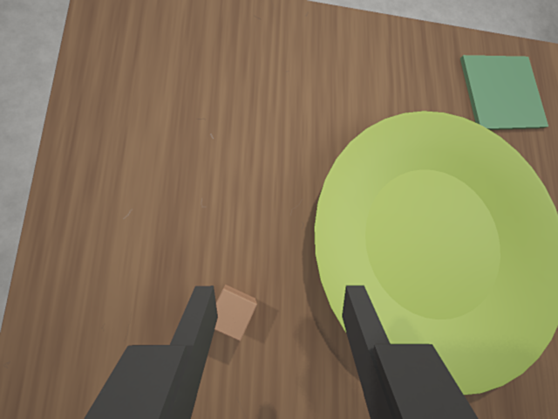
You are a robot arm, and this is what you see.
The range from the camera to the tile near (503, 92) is 0.26 metres.
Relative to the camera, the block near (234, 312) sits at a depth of 0.16 metres.
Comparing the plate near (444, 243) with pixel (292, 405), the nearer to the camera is pixel (292, 405).
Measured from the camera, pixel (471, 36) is 0.27 metres away.
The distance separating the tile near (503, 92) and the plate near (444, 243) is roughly 0.17 metres.
